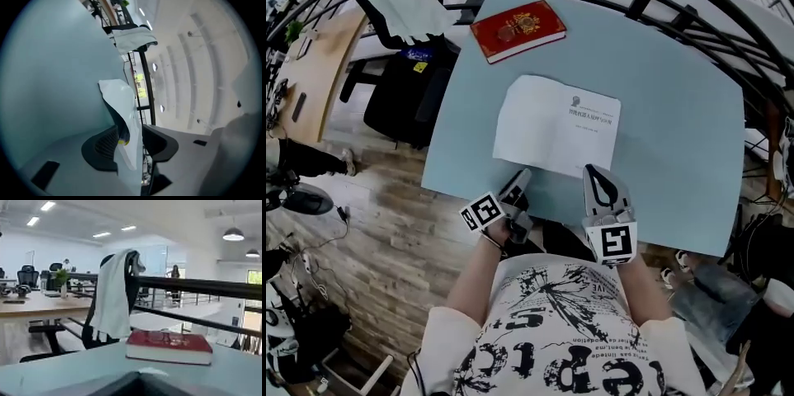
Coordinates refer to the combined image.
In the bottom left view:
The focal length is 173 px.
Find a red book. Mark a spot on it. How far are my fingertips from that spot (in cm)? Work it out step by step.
Where the fingertips would meet: at (135, 372), depth ≈ 10.7 cm
Red book: at (169, 348), depth ≈ 51.3 cm
Forward = object depth - fingertip depth = 51.3 - 10.7 = 40.6 cm
Right of the fingertips ≈ 7.9 cm
Down from the fingertips ≈ 12.4 cm
Straight-line distance = √(forward² + right² + down²) = √(40.6² + 7.9² + 12.4²) = 43.2 cm
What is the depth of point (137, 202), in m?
3.628
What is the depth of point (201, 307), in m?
6.292
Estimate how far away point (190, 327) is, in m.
6.899
